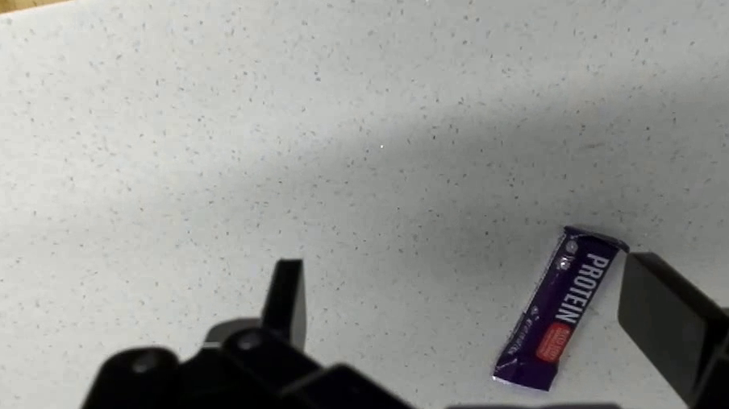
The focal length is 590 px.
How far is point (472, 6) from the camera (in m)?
0.386
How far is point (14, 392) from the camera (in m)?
0.483
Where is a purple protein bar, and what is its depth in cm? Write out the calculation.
Location: (560, 311)
Edges: (533, 297), (580, 321)
Size in pixels = sqrt((580 - 533)^2 + (321 - 297)^2) = 53 px
True size: about 3.9 cm
Depth = focal length * true size / size in pixels = 590 * 3.9 / 53 = 43.4 cm
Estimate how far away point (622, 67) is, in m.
0.400
